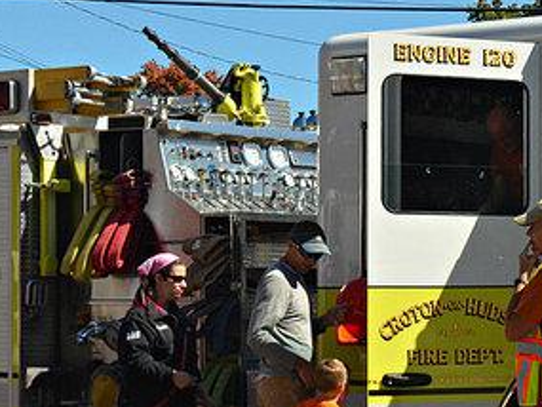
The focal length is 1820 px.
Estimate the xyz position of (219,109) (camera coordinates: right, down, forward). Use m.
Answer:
(-0.34, -0.63, 12.28)

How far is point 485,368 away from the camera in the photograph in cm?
947

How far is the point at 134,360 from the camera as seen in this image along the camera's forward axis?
10.0 metres

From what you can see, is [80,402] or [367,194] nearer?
[367,194]

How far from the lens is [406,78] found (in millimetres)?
9366

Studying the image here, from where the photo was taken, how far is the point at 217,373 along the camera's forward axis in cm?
1099

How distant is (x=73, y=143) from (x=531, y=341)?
435cm

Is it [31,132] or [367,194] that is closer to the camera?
[367,194]

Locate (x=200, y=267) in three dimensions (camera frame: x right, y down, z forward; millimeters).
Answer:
(-427, 388, 11122)

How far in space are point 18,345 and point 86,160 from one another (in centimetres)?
127

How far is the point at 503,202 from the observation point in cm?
959

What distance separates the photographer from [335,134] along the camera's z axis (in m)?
9.61

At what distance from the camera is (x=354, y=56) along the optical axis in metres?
9.43

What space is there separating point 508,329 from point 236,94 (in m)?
4.53

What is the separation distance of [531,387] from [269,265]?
313 centimetres

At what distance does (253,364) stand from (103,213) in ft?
4.96

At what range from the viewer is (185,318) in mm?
10576

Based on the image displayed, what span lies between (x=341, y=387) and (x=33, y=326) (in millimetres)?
3073

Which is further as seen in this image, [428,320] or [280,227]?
[280,227]

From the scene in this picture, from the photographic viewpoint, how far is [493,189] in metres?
9.59

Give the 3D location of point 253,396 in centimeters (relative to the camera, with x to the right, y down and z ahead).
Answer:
(-10, 115, 1082)
